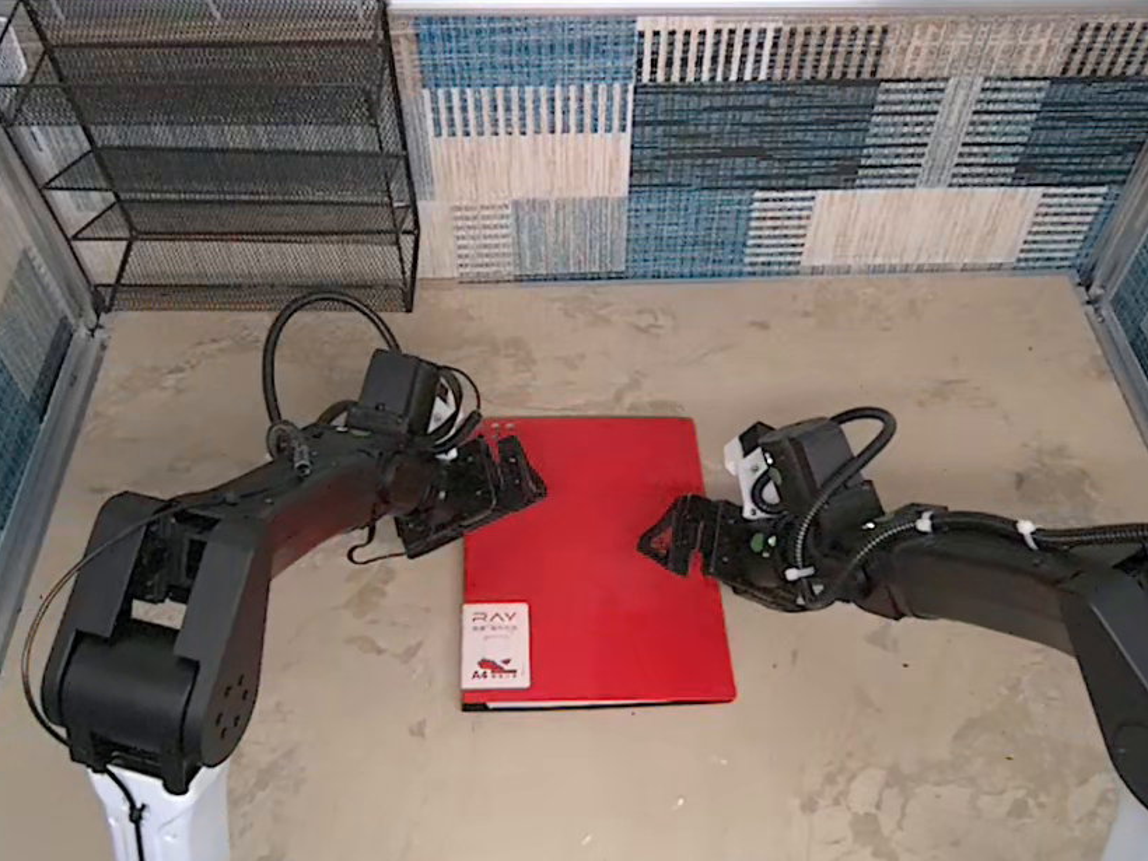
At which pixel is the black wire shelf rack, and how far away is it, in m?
(195, 153), 1.123 m
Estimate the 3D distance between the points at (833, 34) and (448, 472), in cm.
57.0
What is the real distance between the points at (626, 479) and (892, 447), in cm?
35.5
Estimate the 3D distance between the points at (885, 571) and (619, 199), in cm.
60.6
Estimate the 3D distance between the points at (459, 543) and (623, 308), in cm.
36.5
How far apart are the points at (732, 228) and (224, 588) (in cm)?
82.7
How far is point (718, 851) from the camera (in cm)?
83.6
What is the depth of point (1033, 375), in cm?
115.8
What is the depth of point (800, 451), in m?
0.78
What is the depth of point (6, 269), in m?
1.12
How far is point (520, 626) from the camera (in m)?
0.94
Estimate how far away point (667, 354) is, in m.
1.19
